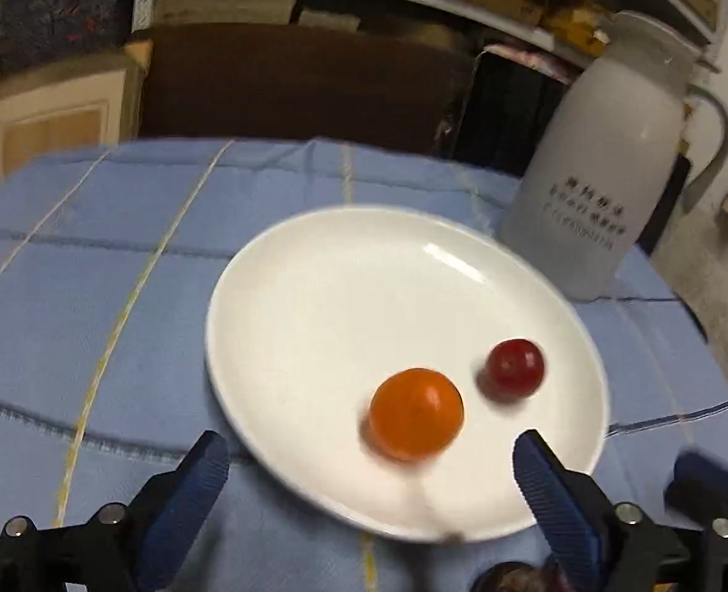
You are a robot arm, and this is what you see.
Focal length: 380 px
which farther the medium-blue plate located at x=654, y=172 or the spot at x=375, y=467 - Not in view.
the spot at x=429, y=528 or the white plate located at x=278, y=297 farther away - The white plate located at x=278, y=297.
